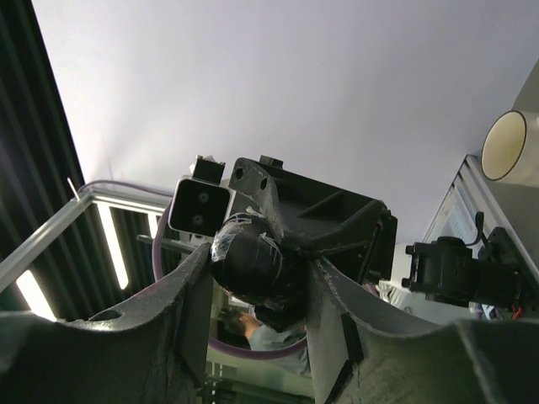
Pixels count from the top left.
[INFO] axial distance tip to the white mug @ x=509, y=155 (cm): 23
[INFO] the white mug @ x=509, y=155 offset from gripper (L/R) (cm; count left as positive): -31
